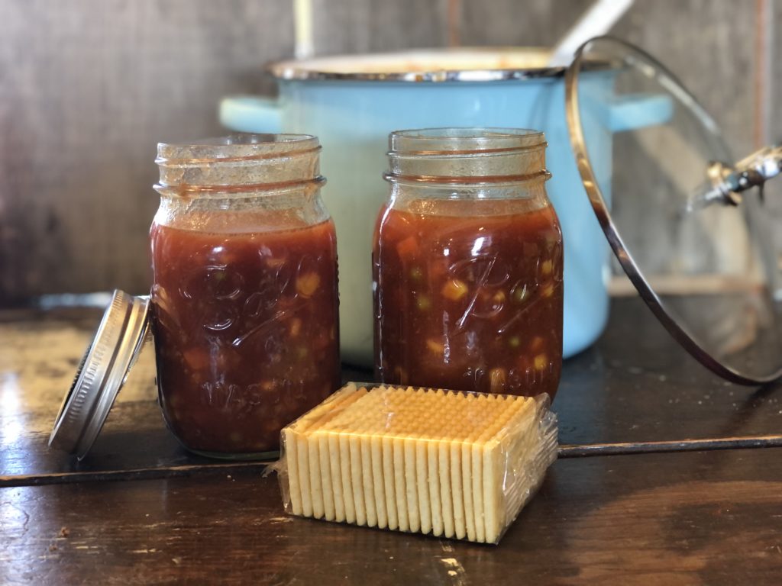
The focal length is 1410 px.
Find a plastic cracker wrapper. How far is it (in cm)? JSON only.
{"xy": [418, 460], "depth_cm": 54.7}
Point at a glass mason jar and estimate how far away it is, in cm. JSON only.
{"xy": [241, 291], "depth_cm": 59.8}
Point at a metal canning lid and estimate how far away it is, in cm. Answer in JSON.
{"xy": [101, 375], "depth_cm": 59.9}
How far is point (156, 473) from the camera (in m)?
0.612
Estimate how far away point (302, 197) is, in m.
0.619
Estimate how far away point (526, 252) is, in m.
0.618
